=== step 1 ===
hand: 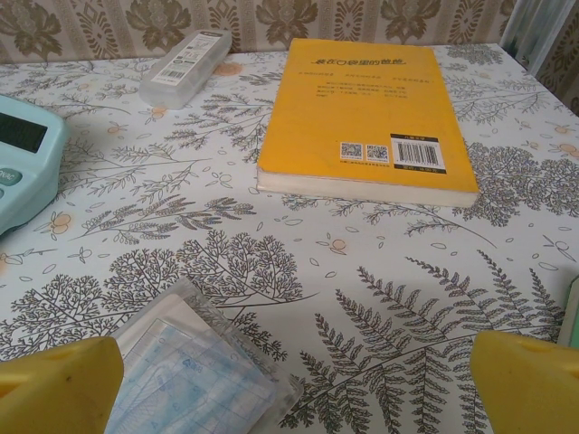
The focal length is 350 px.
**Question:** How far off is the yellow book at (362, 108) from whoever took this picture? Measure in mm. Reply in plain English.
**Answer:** The yellow book at (362, 108) sits 277mm from the camera.

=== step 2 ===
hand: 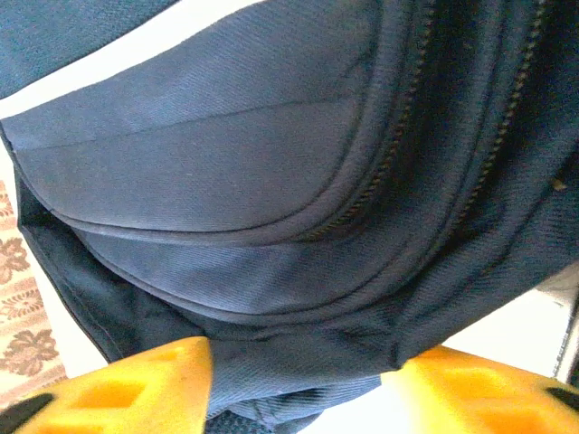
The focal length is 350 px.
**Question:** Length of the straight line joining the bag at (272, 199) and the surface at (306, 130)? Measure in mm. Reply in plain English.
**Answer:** The estimated distance from the surface at (306, 130) to the bag at (272, 199) is 19mm.

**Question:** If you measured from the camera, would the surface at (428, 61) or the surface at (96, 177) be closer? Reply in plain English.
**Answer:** Between the surface at (428, 61) and the surface at (96, 177), the one more in the foreground is the surface at (428, 61).

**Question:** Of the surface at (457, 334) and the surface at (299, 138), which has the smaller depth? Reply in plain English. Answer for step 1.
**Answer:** Of the surface at (457, 334) and the surface at (299, 138), the shallower in depth is the surface at (457, 334).

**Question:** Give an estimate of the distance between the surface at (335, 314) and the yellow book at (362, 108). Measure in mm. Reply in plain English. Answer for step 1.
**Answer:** The real-world distance between the surface at (335, 314) and the yellow book at (362, 108) is approximately 169mm.

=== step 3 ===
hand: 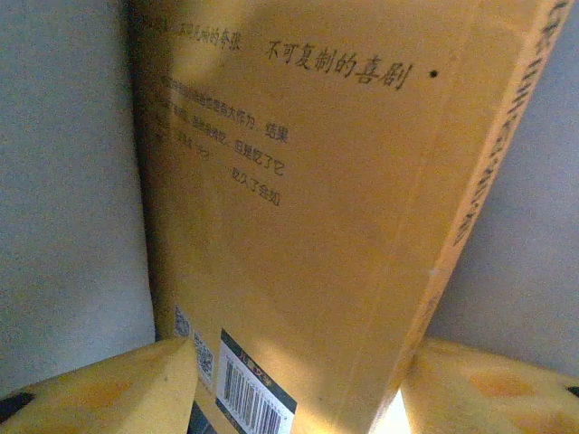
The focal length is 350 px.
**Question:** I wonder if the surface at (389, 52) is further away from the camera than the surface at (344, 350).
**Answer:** no

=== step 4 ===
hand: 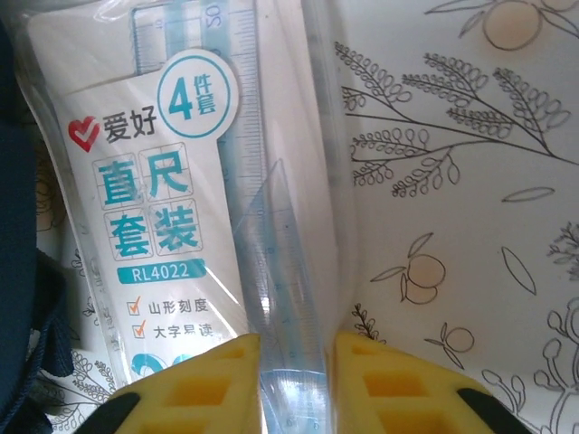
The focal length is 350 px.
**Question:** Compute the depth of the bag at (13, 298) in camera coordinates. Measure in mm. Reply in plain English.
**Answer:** From the lens, the bag at (13, 298) is about 87mm away.

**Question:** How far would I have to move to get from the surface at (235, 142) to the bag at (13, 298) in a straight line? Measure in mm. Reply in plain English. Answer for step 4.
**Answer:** The distance of the surface at (235, 142) from the bag at (13, 298) is about 68mm.

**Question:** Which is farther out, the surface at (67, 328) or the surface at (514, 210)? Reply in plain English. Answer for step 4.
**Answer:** Checking the surface at (67, 328) against the surface at (514, 210), the farther from the camera turns out to be the surface at (67, 328).

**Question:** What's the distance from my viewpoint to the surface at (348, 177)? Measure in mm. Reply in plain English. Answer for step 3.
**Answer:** The picture puts the surface at (348, 177) at a depth of 63mm.

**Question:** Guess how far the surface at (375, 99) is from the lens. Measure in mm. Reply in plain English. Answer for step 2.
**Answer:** The surface at (375, 99) appears at a camera distance of 65mm.

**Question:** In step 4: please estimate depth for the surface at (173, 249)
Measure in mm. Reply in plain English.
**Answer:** The distance from the camera to the surface at (173, 249) is 104mm.

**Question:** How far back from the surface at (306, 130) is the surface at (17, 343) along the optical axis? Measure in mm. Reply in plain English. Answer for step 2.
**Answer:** Seen from the camera, the surface at (17, 343) lies further off than the surface at (306, 130) by about 411mm.

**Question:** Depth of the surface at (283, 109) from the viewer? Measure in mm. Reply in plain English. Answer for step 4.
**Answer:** The distance from the camera to the surface at (283, 109) is 91mm.

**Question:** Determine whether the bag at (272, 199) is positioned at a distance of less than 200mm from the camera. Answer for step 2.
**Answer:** yes

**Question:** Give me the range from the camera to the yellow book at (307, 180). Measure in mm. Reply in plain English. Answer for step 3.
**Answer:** The range from the camera to the yellow book at (307, 180) is 70mm.

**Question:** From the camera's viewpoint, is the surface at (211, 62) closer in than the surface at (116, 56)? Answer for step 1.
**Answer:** yes

